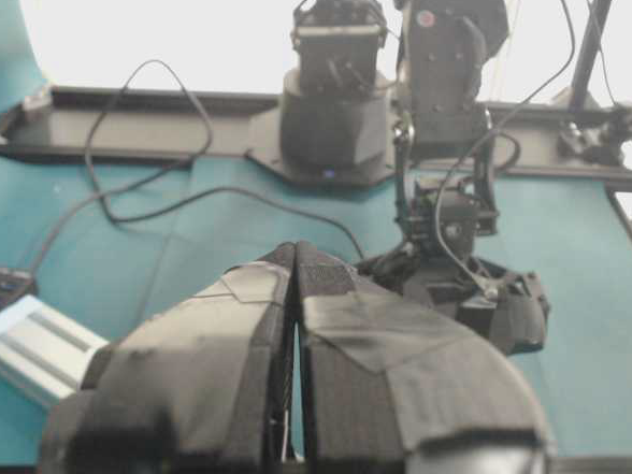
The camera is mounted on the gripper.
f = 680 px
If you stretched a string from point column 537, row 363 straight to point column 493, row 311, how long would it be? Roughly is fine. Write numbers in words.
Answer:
eighteen centimetres
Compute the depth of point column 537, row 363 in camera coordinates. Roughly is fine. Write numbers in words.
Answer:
fifty-six centimetres
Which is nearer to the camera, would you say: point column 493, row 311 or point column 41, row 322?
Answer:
point column 493, row 311
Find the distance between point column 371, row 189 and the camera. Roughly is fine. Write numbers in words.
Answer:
seventy-six centimetres
